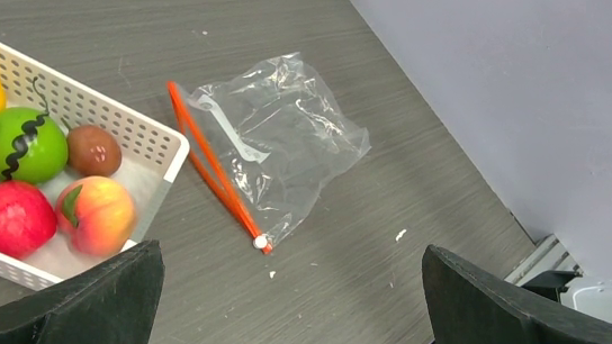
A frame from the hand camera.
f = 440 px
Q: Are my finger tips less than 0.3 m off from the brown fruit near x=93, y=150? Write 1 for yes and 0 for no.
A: 0
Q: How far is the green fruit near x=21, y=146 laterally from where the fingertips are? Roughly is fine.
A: left 0.27 m
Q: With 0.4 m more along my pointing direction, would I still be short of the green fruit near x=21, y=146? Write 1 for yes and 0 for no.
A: 0
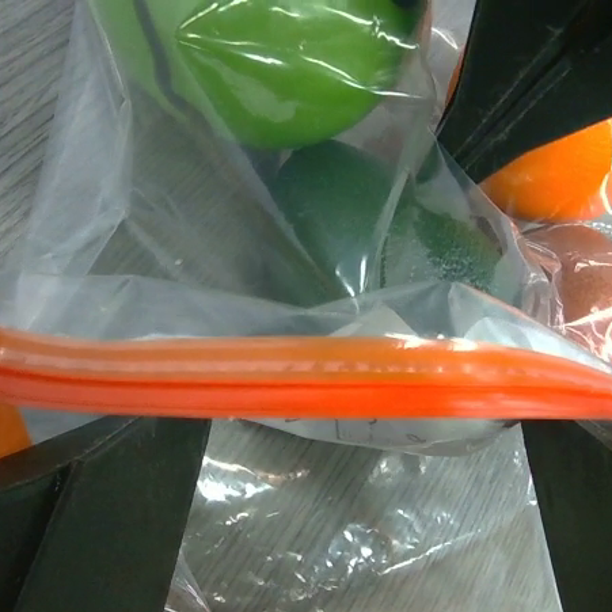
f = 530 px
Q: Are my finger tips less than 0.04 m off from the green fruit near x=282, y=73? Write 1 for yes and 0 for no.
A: 0
